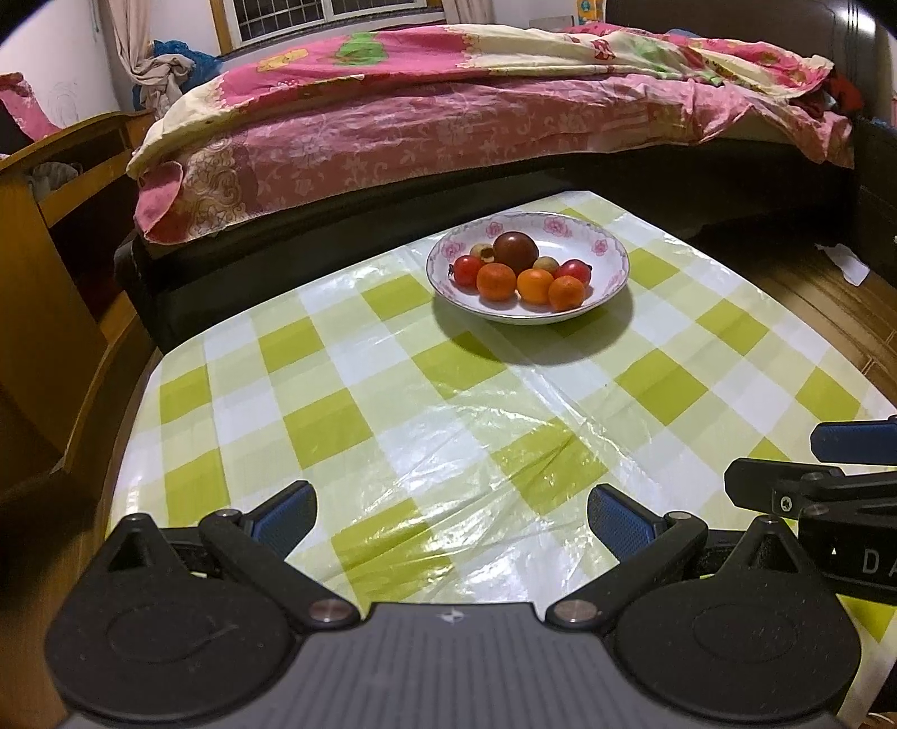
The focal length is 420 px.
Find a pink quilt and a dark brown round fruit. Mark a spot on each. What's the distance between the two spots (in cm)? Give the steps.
Pink quilt: pixel (448, 112), depth ≈ 39.7 cm
Dark brown round fruit: pixel (516, 251), depth ≈ 35.6 cm
Offset in the image plane ≈ 19.8 cm
Depth offset = 39.7 - 35.6 = 4.1 cm
Total distance = √(offset in the image plane² + depth offset²) = √(19.8² + 4.1²) = 20.2 cm
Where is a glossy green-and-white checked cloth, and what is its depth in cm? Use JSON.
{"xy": [392, 392], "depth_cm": 30.7}
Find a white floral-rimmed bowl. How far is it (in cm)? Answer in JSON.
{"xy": [606, 263], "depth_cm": 35.7}
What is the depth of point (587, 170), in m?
0.484
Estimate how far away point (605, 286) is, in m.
0.339
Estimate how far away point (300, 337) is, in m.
0.362
